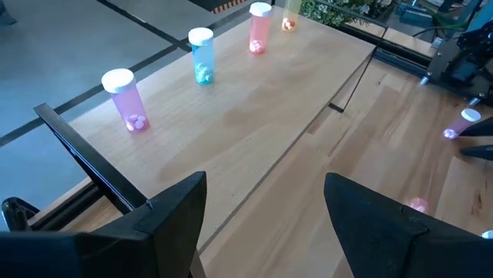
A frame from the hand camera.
If paint floods the photo upward from the bottom, does the white ribbed cap at pixel <260, 12> stay clear of it longer than the pink bottle at pixel <119, 78>? yes
If the arm slides the white ribbed cap at pixel <260, 12> to the left in the image, does that move it away from or toward the pink bottle at pixel <119, 78>? toward
Suppose a half-photo thumbnail must include the pink bottle at pixel <119, 78>. Which half, right or left, should it show? left
If the camera may only move in a straight line, which of the pink bottle at pixel <119, 78> or the white ribbed cap at pixel <260, 12> is the longer trip to bump? the white ribbed cap
If a second camera were placed far out along the first camera's view direction, facing back at it, which object would it see as closer, the pink bottle at pixel <119, 78> or the white ribbed cap at pixel <260, 12>? the white ribbed cap
